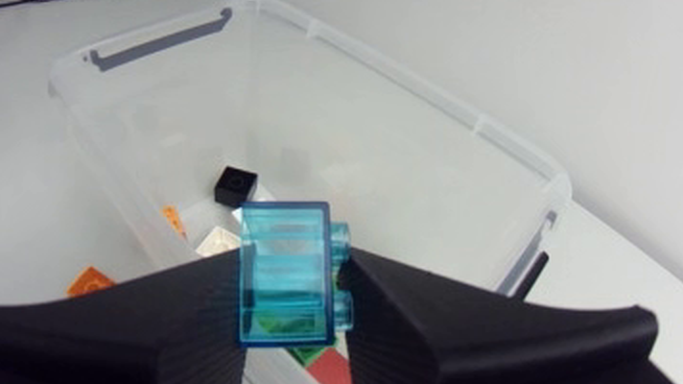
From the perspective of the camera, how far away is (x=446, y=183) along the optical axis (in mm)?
275

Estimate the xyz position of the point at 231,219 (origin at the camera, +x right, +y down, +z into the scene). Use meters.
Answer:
(-0.099, 0.026, 0.387)

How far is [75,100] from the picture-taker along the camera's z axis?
20.3cm

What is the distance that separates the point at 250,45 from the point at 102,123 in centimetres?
13.7

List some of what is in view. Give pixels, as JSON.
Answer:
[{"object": "clear container", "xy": [340, 37]}, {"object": "translucent blue brick", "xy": [288, 273]}]

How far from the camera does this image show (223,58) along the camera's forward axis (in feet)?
1.093

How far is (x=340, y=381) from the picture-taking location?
0.193m

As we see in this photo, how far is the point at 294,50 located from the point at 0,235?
32.4 cm

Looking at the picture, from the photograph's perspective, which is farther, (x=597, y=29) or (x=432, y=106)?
(x=597, y=29)

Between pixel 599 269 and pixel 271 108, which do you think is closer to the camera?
pixel 271 108

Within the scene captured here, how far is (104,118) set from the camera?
277 mm

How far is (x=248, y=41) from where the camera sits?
33.7 centimetres

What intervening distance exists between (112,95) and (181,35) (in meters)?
0.069

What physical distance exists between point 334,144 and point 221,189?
0.120m

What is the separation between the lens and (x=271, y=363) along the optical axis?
13.3cm

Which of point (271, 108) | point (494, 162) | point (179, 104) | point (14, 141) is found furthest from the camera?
point (14, 141)

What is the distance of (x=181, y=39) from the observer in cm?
29.5

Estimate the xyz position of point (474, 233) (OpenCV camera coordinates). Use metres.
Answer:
(0.086, 0.028, 0.274)
